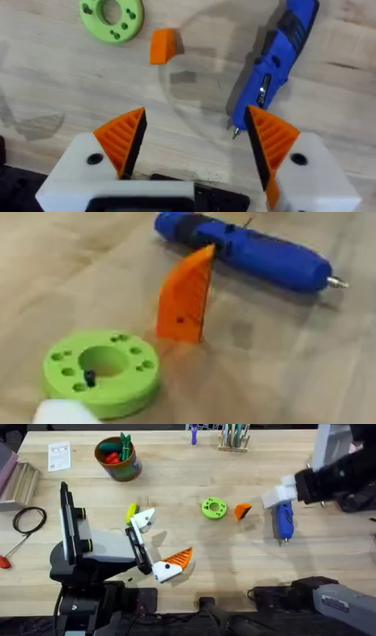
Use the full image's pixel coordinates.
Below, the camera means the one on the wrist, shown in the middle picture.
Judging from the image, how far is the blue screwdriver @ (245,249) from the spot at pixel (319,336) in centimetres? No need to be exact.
12cm
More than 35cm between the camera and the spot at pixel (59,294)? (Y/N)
Y
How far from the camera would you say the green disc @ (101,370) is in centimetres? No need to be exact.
42cm
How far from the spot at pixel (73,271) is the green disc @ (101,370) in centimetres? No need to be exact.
16cm
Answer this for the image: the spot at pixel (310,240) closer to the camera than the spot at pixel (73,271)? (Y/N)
N
